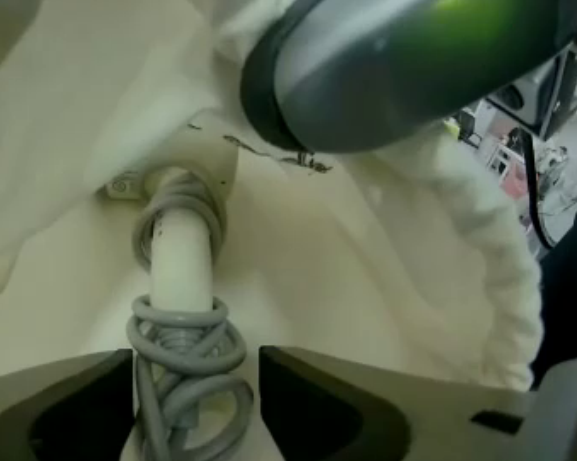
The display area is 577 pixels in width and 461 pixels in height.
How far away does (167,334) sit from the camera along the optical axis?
7.7cm

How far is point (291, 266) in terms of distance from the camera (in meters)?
0.151

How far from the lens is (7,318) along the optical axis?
0.082 metres

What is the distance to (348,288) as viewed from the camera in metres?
0.161

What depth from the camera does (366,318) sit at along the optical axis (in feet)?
0.517

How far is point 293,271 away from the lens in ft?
0.492

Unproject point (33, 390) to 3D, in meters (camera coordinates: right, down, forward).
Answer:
(-0.057, 0.041, 0.035)

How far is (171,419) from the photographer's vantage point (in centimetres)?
6.7

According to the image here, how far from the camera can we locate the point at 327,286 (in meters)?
0.155

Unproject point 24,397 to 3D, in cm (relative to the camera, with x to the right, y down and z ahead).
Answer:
(-5.6, 4.0, 3.1)

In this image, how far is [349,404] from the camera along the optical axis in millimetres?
55

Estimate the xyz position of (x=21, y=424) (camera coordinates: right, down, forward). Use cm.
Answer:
(-4.7, 3.9, 2.4)
